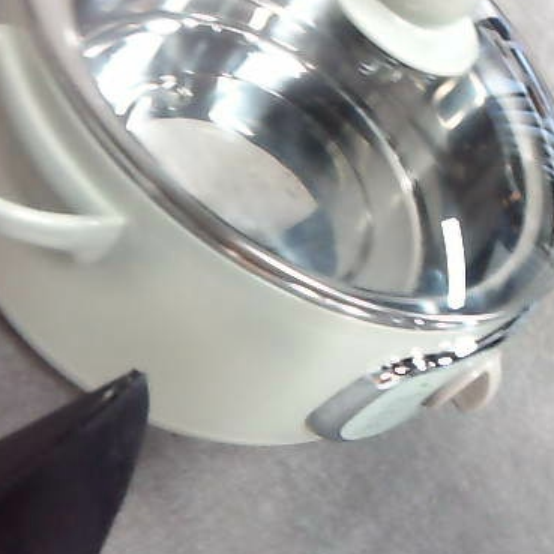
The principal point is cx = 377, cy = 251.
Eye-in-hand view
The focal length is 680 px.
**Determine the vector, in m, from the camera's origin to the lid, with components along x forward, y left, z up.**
(0.390, -0.014, 0.033)

